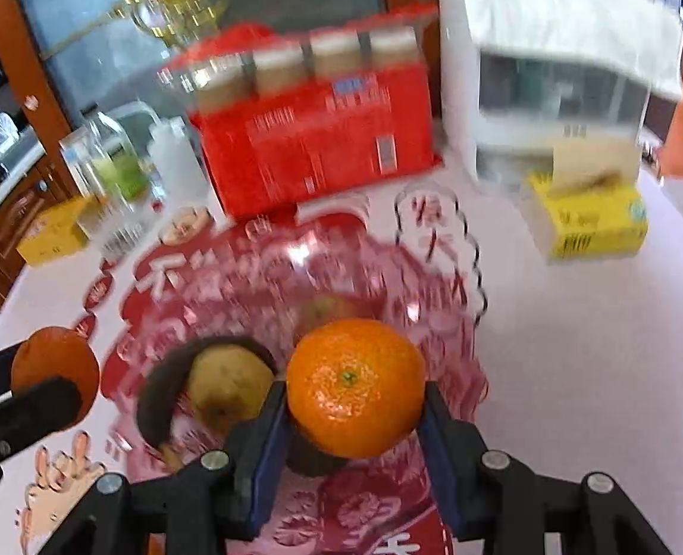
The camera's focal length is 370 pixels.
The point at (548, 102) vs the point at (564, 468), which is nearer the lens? The point at (564, 468)
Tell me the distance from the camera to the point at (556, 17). 23.2 cm
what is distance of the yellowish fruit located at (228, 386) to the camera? 22.8 cm
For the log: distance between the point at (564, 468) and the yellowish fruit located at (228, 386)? 26.0 cm
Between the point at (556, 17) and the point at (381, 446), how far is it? 37.6 cm
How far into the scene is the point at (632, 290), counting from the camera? 29.8 cm
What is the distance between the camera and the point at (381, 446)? 9.7 cm
